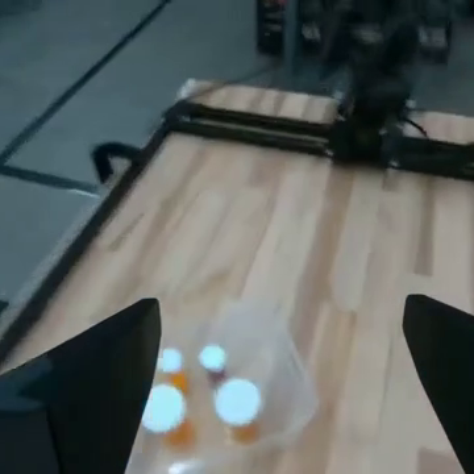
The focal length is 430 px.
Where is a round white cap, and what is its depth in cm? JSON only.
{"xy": [238, 394], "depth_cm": 42.2}
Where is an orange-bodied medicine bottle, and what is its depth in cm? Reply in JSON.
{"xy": [165, 421], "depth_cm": 40.3}
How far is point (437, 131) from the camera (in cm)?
77.9
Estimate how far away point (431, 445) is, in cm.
44.5
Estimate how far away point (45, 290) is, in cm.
58.5
